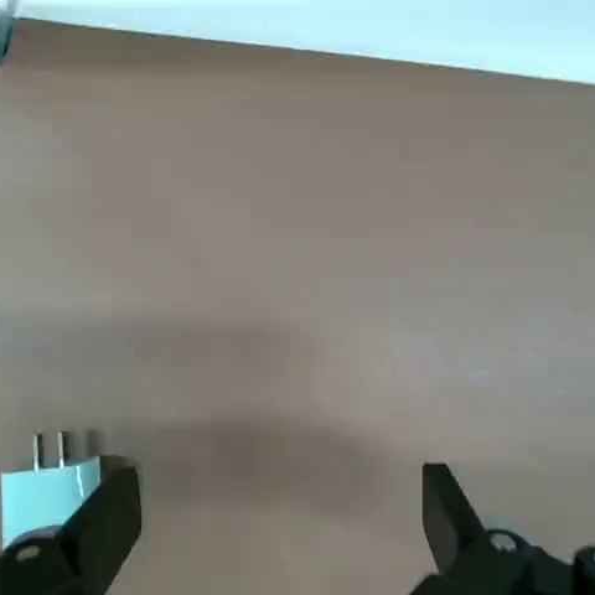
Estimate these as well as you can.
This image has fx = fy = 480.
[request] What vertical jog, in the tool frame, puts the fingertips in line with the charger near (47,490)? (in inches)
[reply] 1.9 in down
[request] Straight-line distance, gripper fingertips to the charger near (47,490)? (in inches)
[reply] 5.9 in
